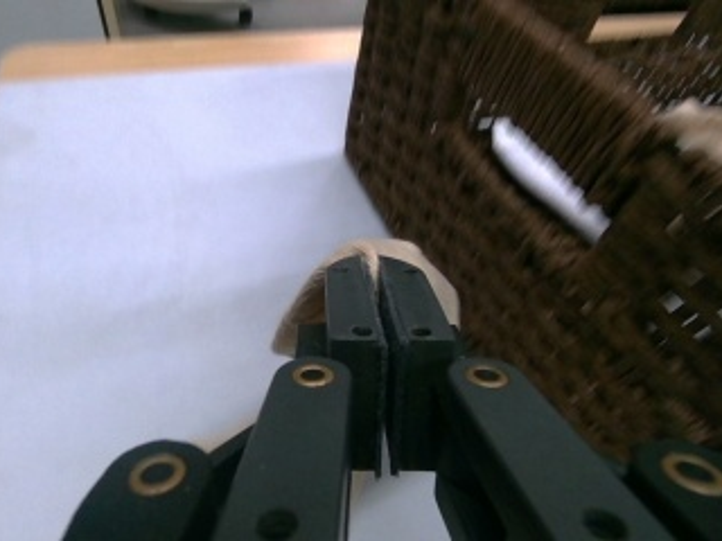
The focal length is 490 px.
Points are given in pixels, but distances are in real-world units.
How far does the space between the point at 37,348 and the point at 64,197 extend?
9.3 centimetres

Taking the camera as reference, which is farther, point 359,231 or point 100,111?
point 100,111

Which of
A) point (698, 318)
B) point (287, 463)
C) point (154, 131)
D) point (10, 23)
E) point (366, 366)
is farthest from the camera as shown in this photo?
point (10, 23)

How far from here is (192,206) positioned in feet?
0.824

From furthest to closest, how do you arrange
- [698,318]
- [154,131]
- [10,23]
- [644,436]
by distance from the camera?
[10,23] → [154,131] → [644,436] → [698,318]

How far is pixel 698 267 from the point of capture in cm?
12.1

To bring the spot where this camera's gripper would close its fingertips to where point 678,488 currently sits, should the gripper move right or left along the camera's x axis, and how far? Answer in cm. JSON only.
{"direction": "right", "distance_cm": 3.4}

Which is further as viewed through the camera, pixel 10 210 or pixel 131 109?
pixel 131 109

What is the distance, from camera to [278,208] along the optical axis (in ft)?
0.855

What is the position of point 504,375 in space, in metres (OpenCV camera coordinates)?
(0.021, 0.016, 0.075)

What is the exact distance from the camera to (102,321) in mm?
197

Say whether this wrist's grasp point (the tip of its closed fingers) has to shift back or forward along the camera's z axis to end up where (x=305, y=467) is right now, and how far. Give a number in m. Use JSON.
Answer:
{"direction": "back", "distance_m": 0.059}

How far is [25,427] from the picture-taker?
0.164m

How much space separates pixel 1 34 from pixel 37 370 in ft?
4.403

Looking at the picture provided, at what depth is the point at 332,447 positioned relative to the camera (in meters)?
0.058

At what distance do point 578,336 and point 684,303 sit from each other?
3.7 cm

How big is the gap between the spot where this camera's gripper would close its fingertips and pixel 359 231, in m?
0.149

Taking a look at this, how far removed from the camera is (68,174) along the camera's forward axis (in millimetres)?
253

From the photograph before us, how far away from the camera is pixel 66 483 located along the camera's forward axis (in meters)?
0.155

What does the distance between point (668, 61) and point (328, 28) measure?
1.692 meters

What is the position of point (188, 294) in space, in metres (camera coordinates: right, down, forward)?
(-0.078, 0.011, 0.214)

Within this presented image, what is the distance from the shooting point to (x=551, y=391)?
6.88 inches

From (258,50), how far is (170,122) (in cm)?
13.8

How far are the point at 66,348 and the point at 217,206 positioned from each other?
103mm

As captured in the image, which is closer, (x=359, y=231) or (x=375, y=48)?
(x=375, y=48)

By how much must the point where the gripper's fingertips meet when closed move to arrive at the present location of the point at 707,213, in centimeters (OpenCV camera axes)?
(7.6, -1.9, 0.2)

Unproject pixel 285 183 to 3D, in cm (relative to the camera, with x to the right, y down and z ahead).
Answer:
(-4.3, -4.9, 27.5)
